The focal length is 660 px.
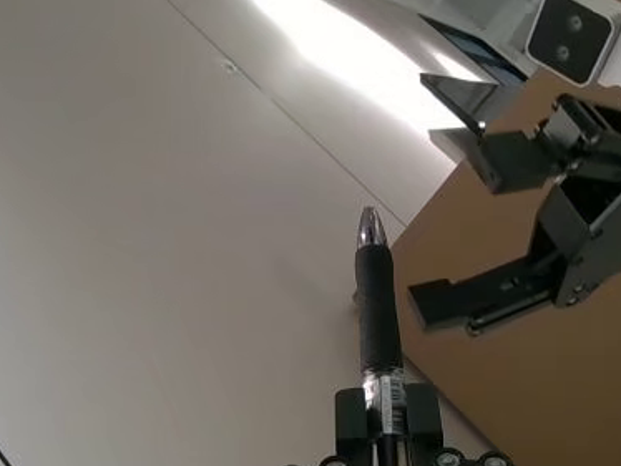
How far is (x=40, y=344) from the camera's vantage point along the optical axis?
66.2cm

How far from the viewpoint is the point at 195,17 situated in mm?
1495

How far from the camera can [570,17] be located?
33.2cm

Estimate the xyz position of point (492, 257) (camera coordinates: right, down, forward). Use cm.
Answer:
(24.4, 3.3, 86.7)

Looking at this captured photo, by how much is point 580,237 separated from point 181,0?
1.466 metres

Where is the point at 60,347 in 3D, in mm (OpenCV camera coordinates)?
(-246, 112, 672)

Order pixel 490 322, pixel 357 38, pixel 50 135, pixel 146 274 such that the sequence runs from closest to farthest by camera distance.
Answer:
pixel 490 322, pixel 146 274, pixel 50 135, pixel 357 38

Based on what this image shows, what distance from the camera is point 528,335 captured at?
2.825 feet

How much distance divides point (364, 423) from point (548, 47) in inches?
10.51

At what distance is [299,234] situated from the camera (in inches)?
43.14

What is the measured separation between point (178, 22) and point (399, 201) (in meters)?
0.631

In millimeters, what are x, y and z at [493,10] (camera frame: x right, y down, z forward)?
(1347, -1635, 4626)

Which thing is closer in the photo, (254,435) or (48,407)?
(48,407)

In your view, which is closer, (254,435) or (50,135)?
(254,435)

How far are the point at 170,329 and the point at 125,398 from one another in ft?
0.382

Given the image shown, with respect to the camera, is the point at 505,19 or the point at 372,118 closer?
the point at 372,118

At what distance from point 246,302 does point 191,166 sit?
0.286 metres

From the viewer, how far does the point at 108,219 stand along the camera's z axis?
852 mm

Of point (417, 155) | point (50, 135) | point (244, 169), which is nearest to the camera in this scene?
point (50, 135)

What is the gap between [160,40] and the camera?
132.3 centimetres

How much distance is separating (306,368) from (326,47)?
4.177 ft

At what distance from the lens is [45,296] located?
27.82 inches

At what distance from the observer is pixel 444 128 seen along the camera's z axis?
193.1cm
